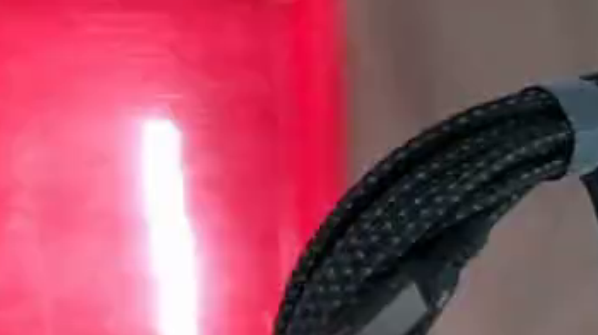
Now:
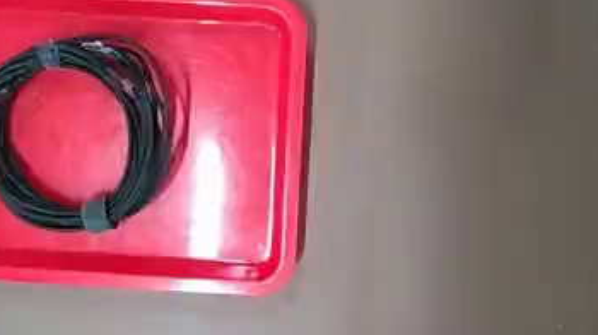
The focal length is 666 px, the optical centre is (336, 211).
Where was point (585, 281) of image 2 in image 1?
out of view
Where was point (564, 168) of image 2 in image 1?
out of view
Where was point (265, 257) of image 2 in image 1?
out of view
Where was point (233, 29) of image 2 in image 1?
out of view
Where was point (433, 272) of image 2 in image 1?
out of view
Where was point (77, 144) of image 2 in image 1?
out of view
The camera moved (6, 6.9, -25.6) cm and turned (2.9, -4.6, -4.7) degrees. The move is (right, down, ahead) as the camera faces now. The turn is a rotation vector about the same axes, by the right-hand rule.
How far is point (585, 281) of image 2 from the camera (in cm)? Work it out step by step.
In image 1: out of view, so can't triangulate
Estimated depth ≈ 62.4 cm
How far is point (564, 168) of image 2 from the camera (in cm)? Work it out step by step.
In image 1: out of view, so can't triangulate
Estimated depth ≈ 60.6 cm
